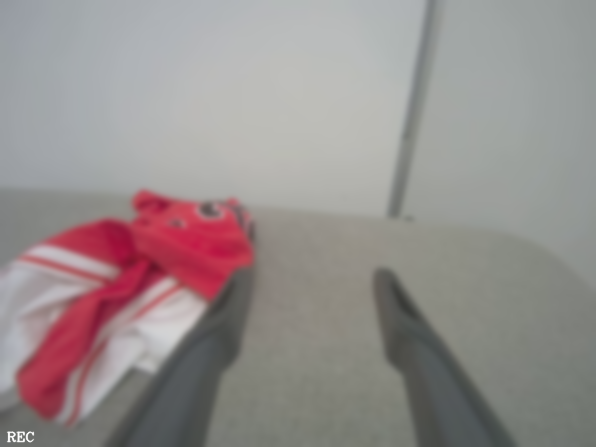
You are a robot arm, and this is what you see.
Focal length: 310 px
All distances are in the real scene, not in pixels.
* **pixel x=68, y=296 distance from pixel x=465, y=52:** 69.8 cm
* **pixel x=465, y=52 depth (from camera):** 55.6 cm
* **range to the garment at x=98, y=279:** 22.0 cm
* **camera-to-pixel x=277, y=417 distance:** 19.8 cm
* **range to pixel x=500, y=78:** 57.4 cm
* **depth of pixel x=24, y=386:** 17.3 cm
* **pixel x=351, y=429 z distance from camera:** 19.3 cm
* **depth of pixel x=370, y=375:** 22.5 cm
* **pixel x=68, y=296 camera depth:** 20.9 cm
